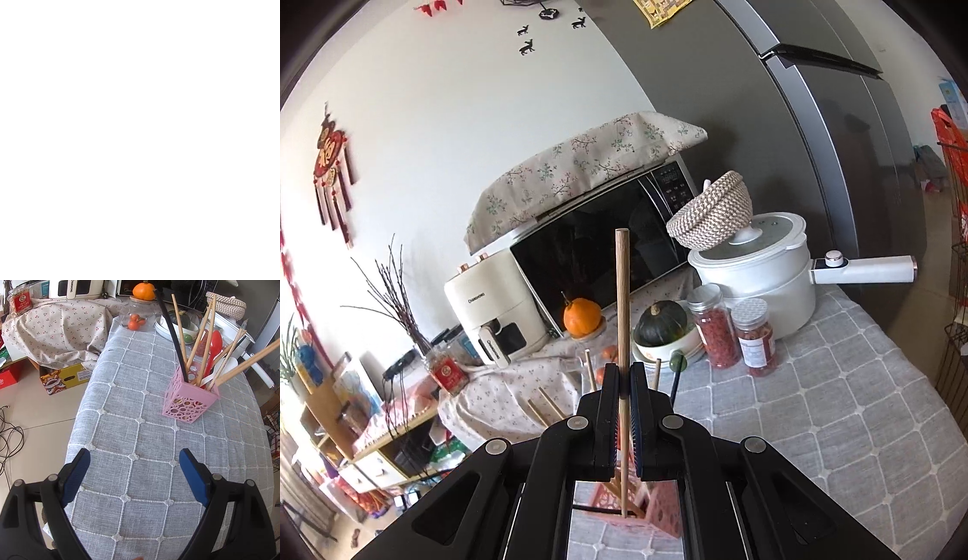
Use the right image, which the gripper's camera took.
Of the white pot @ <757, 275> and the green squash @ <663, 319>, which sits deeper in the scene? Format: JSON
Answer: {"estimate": "green squash"}
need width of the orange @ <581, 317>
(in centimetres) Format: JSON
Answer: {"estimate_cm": 8.0}
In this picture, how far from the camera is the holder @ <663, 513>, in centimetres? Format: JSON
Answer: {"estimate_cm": 21.0}
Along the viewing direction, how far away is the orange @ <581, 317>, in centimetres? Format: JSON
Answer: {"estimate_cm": 51.0}
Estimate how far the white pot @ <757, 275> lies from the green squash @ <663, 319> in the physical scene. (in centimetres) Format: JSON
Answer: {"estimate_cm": 20.0}
